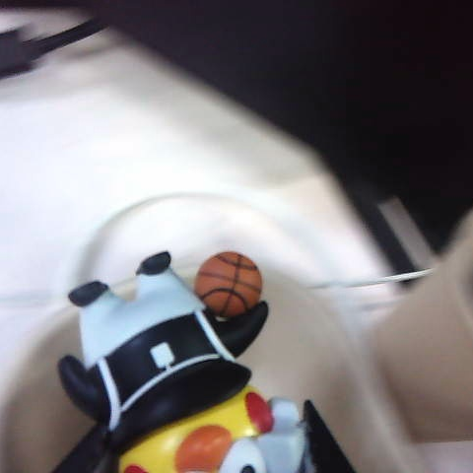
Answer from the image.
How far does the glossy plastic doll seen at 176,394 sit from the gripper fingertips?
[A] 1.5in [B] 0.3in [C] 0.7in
[C] 0.7in
